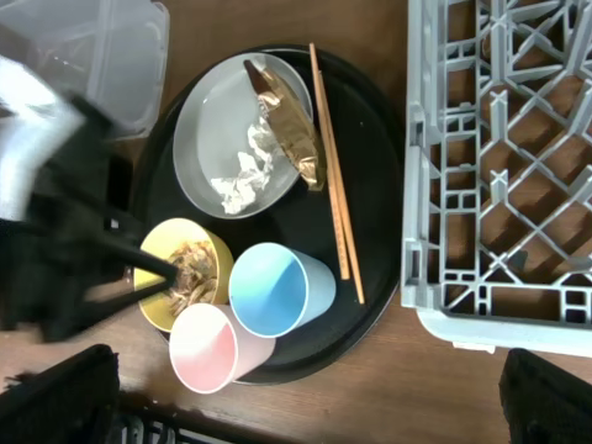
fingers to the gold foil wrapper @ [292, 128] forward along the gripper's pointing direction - 32.7 centimeters.
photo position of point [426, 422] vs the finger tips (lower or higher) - Lower.
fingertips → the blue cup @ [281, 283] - 28.1 centimeters.
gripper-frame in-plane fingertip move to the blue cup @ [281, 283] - Left: 2.5 centimeters, down: 13.7 centimeters.
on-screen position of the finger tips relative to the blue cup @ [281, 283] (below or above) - Below.
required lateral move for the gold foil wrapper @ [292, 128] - Left.
